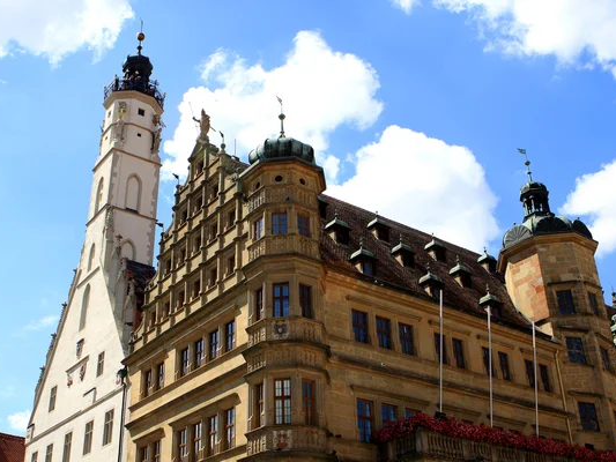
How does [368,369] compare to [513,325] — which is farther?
[513,325]

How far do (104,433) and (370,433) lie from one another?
48.8 feet

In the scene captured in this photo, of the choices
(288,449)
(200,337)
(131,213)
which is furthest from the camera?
(131,213)

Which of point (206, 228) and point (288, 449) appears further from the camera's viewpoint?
point (206, 228)

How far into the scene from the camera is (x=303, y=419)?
87.4 feet

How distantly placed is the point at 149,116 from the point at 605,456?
34.7m

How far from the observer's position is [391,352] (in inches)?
1235

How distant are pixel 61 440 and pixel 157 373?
405 inches

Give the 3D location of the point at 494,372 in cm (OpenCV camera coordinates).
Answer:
(792, 603, 3468)

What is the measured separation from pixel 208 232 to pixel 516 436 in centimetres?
1478

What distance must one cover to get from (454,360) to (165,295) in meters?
13.0

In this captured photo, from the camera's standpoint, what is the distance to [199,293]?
110ft

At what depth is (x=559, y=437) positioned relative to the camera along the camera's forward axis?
35765 mm

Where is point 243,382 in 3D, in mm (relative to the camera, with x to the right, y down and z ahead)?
(-2302, 5404, 28807)

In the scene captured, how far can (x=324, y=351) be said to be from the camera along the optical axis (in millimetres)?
28280

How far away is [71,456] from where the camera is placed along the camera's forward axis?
40.3 m

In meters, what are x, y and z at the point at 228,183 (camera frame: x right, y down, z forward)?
(-3.36, -2.02, 34.13)

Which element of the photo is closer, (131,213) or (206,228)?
(206,228)

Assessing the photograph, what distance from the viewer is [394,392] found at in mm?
30563

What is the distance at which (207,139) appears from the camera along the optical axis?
3795cm

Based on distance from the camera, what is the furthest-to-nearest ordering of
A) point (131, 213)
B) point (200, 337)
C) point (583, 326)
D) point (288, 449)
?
point (131, 213) > point (583, 326) > point (200, 337) > point (288, 449)

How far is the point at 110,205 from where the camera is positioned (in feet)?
158

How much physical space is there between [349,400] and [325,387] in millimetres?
1449
